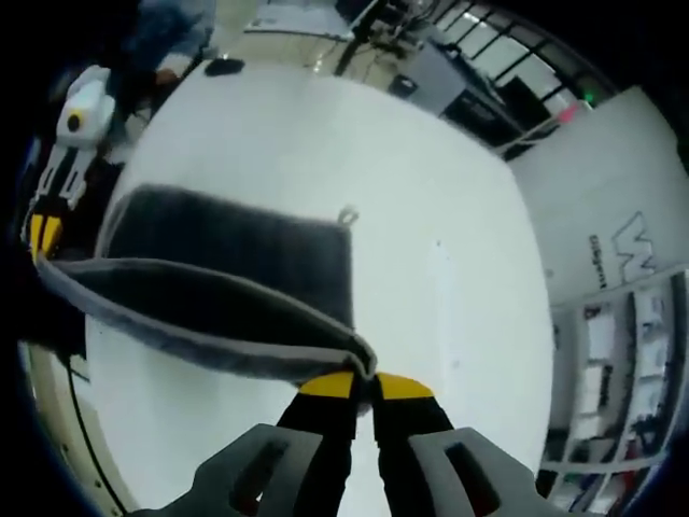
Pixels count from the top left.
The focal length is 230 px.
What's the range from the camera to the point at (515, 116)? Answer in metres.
1.563 metres
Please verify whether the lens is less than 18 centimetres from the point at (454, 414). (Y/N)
N
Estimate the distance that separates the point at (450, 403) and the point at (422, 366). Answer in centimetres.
10.5 centimetres
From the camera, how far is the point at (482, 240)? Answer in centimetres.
48.8 centimetres
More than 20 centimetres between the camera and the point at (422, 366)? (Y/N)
Y
